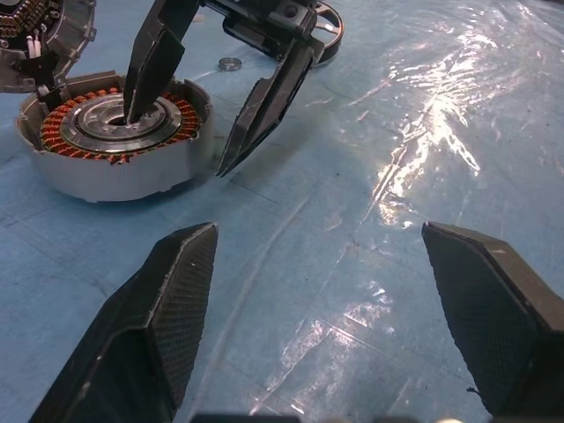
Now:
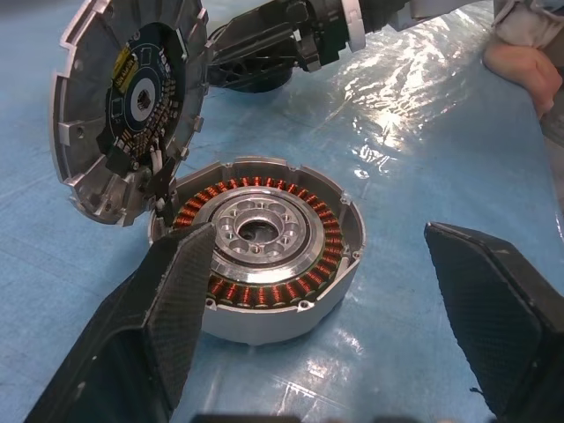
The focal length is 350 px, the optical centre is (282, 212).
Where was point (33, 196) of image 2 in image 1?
hidden
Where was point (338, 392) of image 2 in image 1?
[353, 328]
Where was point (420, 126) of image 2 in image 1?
[464, 107]
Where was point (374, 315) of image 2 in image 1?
[397, 267]
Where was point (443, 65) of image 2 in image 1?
[496, 54]
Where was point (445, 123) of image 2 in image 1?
[491, 107]
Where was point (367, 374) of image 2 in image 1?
[384, 316]
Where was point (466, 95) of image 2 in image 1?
[517, 83]
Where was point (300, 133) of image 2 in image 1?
[340, 104]
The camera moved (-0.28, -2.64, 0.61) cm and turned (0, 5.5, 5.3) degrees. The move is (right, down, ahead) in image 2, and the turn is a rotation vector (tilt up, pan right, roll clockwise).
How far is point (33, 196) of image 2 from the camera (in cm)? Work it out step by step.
In image 1: hidden, so can't triangulate
Depth: about 19.6 cm
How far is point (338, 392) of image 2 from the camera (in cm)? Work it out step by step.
In image 1: (353, 328)
Lens distortion: small
Corrected for the turn = (353, 328) rotated by (0, -5.5, -5.3) degrees = (329, 321)
Shift in y = 321 - 392 = -71 px
Pixels from centre = 321 - 212 = 109 px
Depth = (focal length * move down - pixels from centre * move ahead) / shift = (350 * (-2.64) - 109 * 0.61) / (-71) = (-924 - 66.49) / (-71) = -990.49 / (-71) = 14.0 cm
